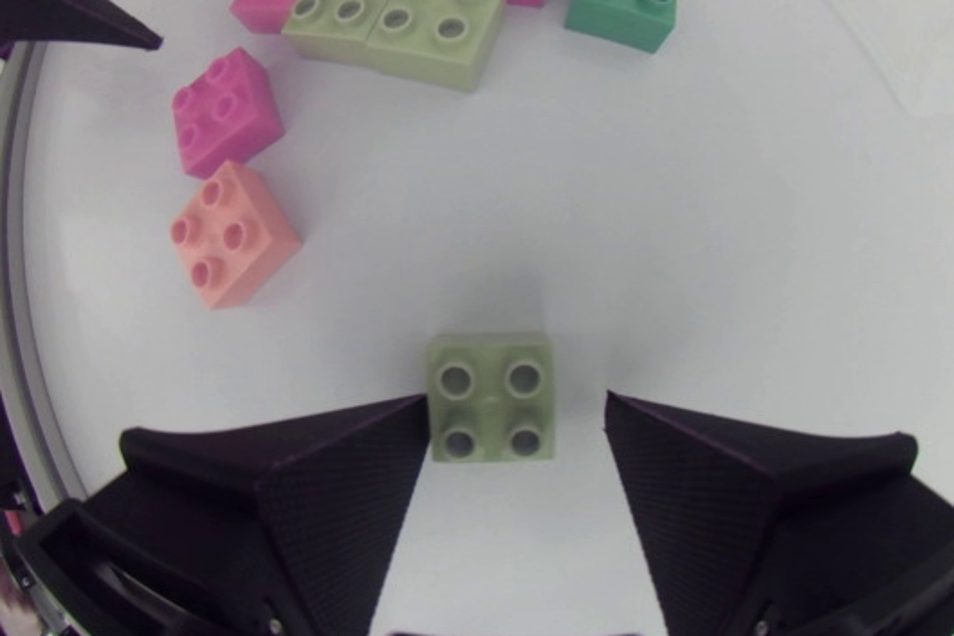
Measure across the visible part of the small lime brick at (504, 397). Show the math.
Actual size: about 3.2 cm
Edge pixels: (428, 399), (554, 396)
Apparent size = sqrt((554 - 428)^2 + (399 - 396)^2) = 126 px
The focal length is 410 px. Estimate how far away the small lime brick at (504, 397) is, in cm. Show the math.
Depth = focal length * actual size / apparent size = 410 * 3.2 / 126 = 10.4 cm
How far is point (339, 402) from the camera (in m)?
0.113
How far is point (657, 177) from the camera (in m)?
0.116
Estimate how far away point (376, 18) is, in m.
0.089
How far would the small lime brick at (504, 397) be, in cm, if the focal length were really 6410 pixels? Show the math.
Depth = focal length * actual size / apparent size = 6410 * 3.2 / 126 = 162.8 cm
